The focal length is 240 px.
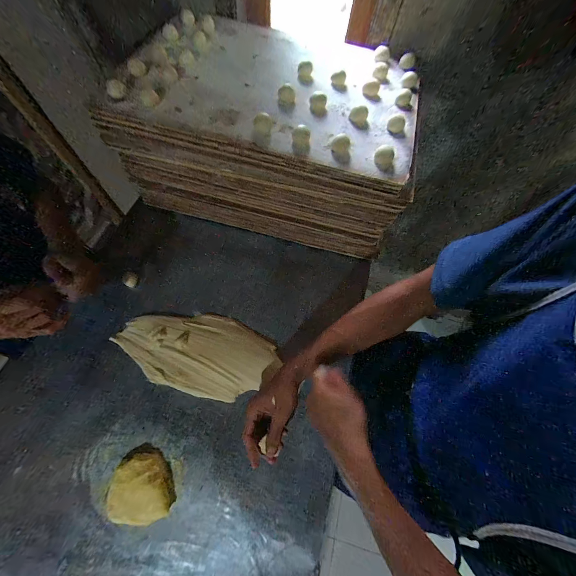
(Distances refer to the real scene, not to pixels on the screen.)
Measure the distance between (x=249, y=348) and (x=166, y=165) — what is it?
42.3cm

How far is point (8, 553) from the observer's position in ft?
1.189

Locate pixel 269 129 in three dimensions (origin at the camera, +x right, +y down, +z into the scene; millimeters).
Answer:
(-35, -292, 451)

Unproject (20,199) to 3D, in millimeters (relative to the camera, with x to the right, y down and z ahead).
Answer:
(-510, -168, 465)

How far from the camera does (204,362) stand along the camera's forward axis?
1.535 feet

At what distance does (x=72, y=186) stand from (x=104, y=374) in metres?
0.381

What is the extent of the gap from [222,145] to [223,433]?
520 millimetres

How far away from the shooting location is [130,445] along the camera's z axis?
0.417 m

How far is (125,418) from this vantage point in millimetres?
435

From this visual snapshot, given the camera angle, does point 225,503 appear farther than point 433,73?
No

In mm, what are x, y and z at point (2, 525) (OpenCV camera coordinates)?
(-439, 365, 375)

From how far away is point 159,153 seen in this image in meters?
0.500

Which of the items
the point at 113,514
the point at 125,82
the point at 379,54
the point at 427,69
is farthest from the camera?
the point at 379,54

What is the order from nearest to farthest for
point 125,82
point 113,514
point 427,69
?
1. point 113,514
2. point 125,82
3. point 427,69

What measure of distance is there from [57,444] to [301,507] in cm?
42.5

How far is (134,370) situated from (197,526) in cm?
27.8

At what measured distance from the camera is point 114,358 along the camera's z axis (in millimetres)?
477

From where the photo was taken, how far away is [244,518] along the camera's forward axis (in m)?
0.389

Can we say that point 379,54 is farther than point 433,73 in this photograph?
Yes

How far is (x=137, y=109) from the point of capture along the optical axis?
1.556ft

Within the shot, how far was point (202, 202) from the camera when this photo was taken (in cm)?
58.5

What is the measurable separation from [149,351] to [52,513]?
266 millimetres

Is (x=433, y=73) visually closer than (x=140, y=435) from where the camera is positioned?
No
